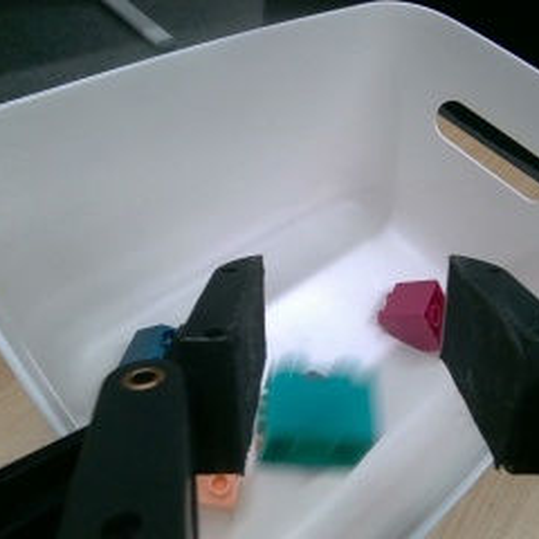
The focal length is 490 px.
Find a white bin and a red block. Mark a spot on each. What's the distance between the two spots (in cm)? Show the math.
White bin: pixel (252, 144), depth ≈ 26.6 cm
Red block: pixel (412, 313), depth ≈ 28.4 cm
Offset in the image plane ≈ 13.0 cm
Depth offset = 28.4 − 26.6 = 1.8 cm
Distance = √(offset in the image plane² + depth offset²) = √(13.0² + 1.8²) = 13.1 cm
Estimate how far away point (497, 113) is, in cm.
26.5
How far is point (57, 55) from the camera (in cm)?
144.9
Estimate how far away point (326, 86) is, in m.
0.275
